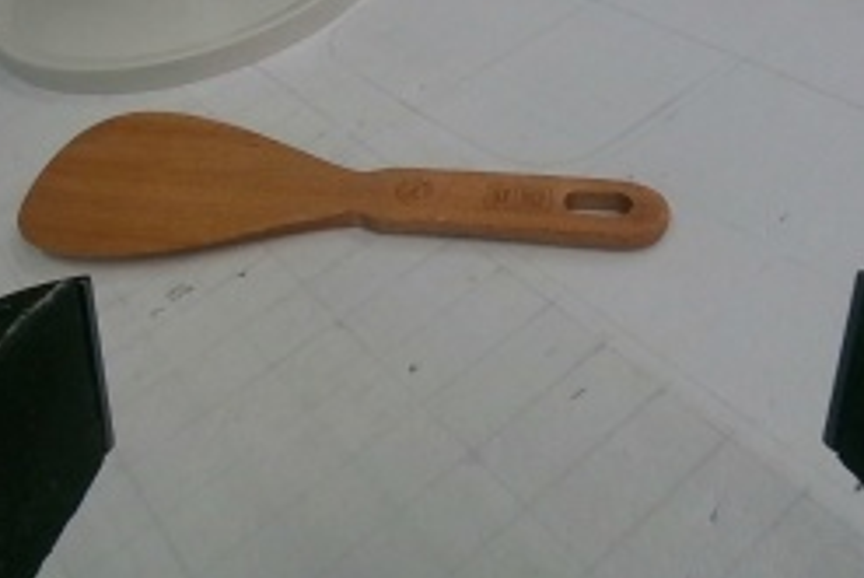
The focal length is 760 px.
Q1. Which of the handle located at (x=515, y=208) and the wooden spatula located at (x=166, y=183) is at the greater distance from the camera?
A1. That would be the wooden spatula.

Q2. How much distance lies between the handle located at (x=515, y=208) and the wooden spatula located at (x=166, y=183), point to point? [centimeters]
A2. Roughly 13 cm in a straight line.

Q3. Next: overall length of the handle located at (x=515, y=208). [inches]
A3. Best guess, 4 in.

